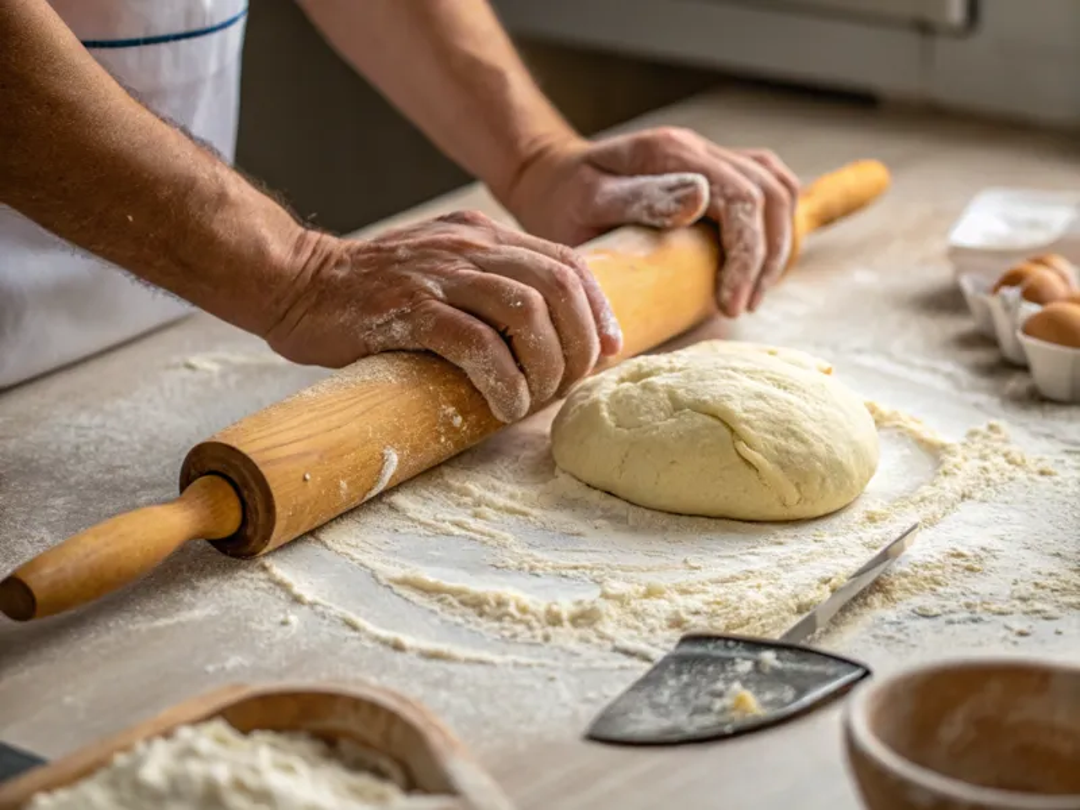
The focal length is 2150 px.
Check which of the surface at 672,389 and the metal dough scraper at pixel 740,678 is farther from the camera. The surface at 672,389
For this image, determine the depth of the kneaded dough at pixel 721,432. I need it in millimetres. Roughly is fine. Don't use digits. One thousand one hundred twenty-six millimetres
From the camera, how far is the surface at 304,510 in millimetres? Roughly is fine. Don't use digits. One thousand seventy-six millimetres
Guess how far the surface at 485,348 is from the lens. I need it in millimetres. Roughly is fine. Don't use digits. One thousand one hundred forty-one millimetres
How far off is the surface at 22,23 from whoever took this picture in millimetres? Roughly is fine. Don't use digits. One thousand seventy-two millimetres
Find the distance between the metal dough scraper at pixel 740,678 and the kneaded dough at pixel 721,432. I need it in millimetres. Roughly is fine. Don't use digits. One hundred ninety-eight millimetres
